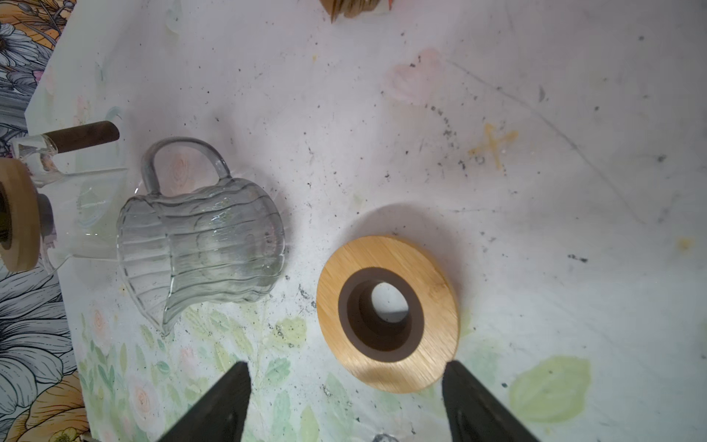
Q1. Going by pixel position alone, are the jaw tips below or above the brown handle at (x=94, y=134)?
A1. below

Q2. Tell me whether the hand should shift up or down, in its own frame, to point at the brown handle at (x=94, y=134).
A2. up

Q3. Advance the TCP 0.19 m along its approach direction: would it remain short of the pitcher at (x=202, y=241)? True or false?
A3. false

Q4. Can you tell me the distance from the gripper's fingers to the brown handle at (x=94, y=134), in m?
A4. ~0.380 m

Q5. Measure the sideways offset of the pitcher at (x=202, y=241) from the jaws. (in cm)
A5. 10.0 cm to the left

